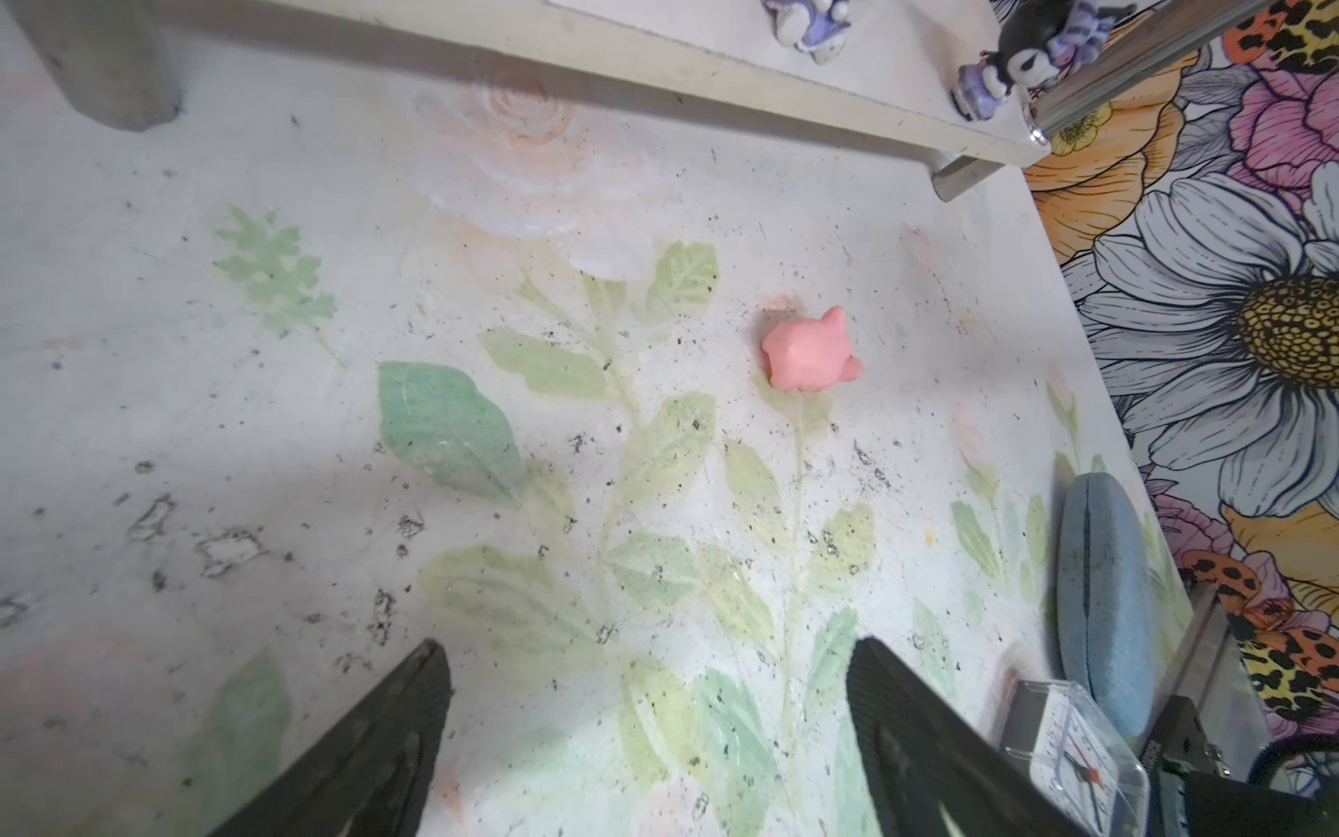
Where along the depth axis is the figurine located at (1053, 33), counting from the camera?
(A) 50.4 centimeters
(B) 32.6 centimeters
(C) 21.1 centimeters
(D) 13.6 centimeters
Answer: C
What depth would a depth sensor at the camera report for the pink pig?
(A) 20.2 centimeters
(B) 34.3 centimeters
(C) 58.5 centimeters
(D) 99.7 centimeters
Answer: A
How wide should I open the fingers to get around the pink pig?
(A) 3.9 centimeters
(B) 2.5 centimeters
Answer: A
